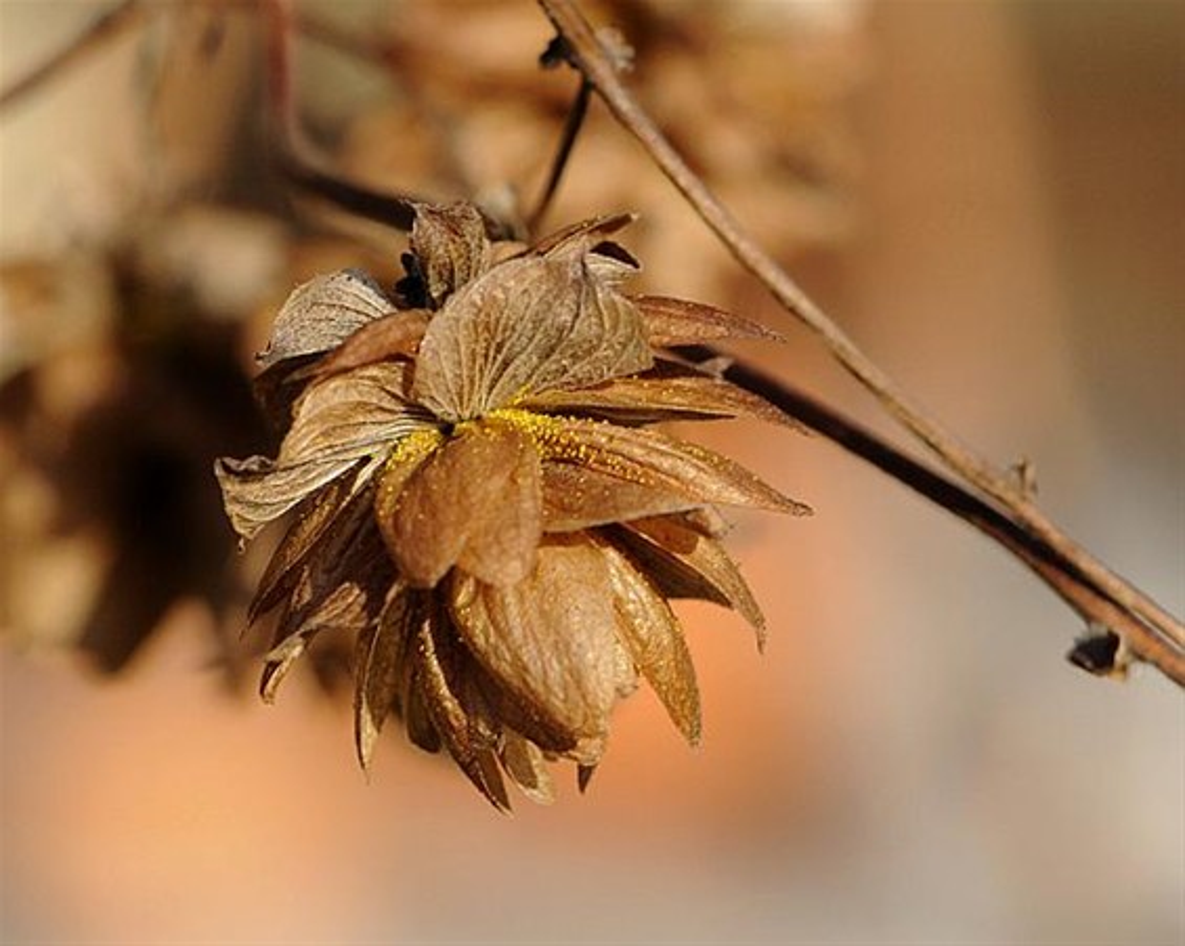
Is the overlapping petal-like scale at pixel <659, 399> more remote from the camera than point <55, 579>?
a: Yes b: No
b
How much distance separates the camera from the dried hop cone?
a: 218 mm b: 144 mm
b
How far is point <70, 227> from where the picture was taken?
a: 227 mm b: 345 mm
a
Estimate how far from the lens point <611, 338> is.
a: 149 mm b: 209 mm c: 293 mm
a
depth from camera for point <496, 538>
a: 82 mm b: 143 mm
b
